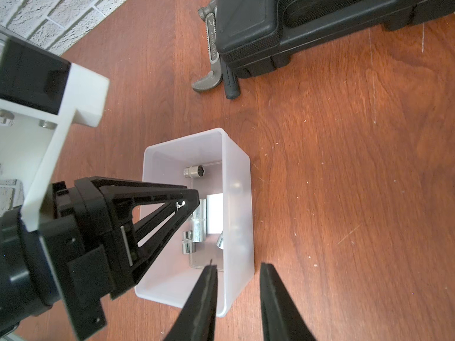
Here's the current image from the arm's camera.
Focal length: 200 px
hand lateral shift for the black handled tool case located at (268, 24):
Right: 0.025 m
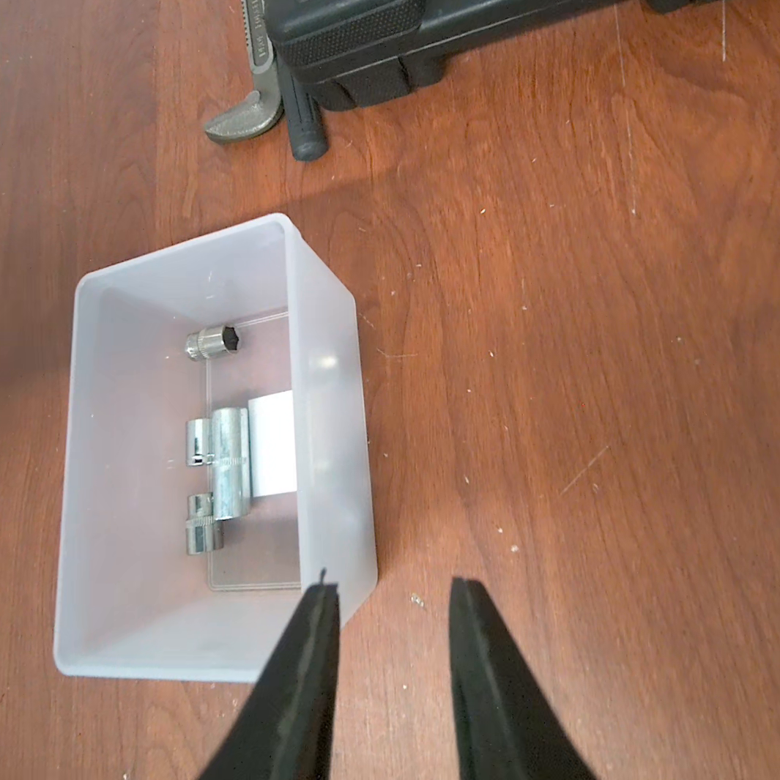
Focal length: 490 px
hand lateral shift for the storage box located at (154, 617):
Left: 0.108 m
